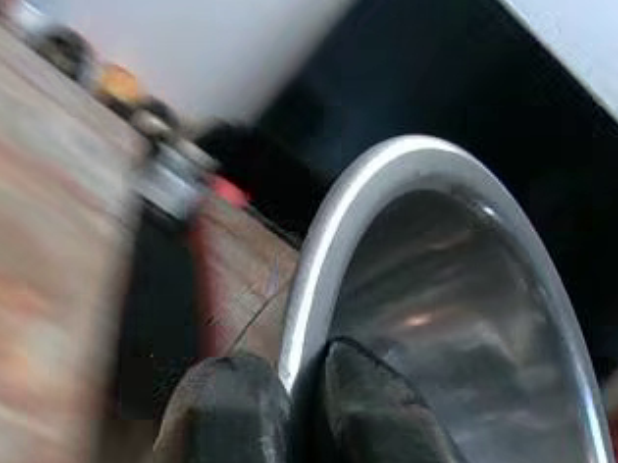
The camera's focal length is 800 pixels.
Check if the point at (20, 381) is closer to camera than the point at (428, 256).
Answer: Nope
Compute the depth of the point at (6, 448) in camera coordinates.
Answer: The point at (6, 448) sits about 28.1 centimetres away.
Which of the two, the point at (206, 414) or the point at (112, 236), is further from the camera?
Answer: The point at (112, 236) sits farther back.
